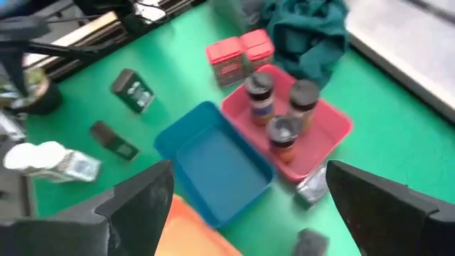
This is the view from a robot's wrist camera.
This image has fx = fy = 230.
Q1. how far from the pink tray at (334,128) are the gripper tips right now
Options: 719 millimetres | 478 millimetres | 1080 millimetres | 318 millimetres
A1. 318 millimetres

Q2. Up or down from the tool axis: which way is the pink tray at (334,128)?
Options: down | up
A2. down

